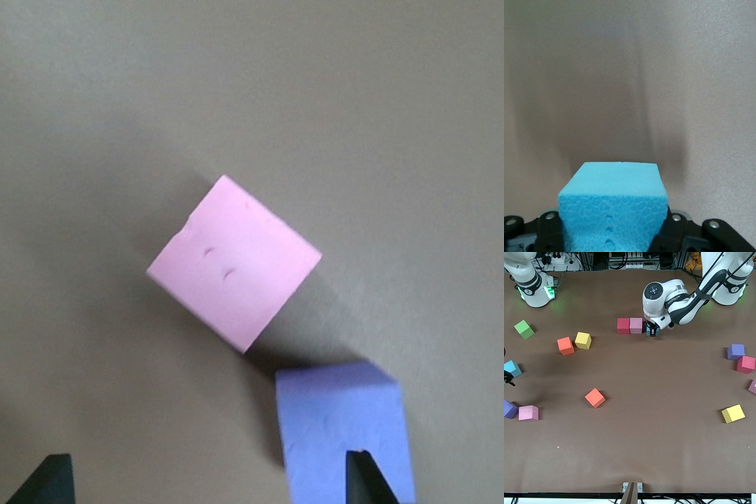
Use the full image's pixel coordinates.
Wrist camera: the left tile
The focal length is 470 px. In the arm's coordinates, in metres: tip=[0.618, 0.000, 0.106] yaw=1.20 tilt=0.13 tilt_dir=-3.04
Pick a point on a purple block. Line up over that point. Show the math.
Purple block: at (342, 439)
Going straight down, the gripper lands at: (232, 389)
Error right in the picture ≈ 0.055 m
Error up in the picture ≈ -0.011 m
Picture right, in the arm's axes = (cos(yaw), sin(yaw)) = (cos(1.20), sin(1.20)) = (0.362, 0.932)
Picture up, in the arm's axes = (-sin(yaw), cos(yaw)) = (-0.932, 0.362)
Move = error right × picture right + error up × picture up = 0.055 × (0.362, 0.932) + (-0.011) × (-0.932, 0.362) = (0.030, 0.047) m
Target = tip + move = (0.618, 0.000) + (0.030, 0.047) = (0.648, 0.047) m
Distance to move = √(0.030² + 0.047²) = 0.056 m
Lined up already (within 0.02 m)? 0.056 ≥ 0.02, so no
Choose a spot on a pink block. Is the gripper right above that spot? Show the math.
Pink block: at (233, 262)
Going straight down, the gripper lands at: (232, 389)
Error right in the picture ≈ 0.004 m
Error up in the picture ≈ 0.072 m
Picture right, in the arm's axes = (cos(yaw), sin(yaw)) = (cos(1.20), sin(1.20)) = (0.362, 0.932)
Picture up, in the arm's axes = (-sin(yaw), cos(yaw)) = (-0.932, 0.362)
Move = error right × picture right + error up × picture up = 0.004 × (0.362, 0.932) + 0.072 × (-0.932, 0.362) = (-0.066, 0.030) m
Target = tip + move = (0.618, 0.000) + (-0.066, 0.030) = (0.552, 0.030) m
Distance to move = √((-0.066)² + 0.030²) = 0.072 m
Lined up (within 0.02 m)? 0.072 ≥ 0.02, so no
